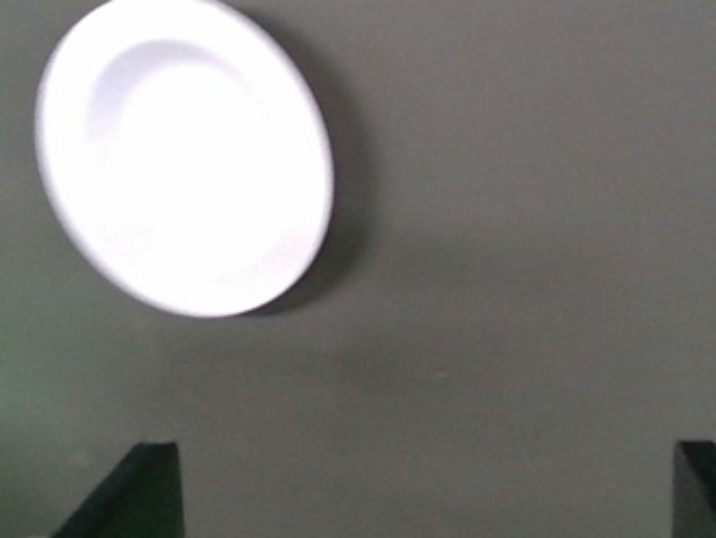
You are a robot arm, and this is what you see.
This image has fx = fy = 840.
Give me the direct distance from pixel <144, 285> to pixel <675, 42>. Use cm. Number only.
39.0
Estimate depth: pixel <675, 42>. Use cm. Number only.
43.6
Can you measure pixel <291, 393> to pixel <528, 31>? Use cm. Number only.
31.7
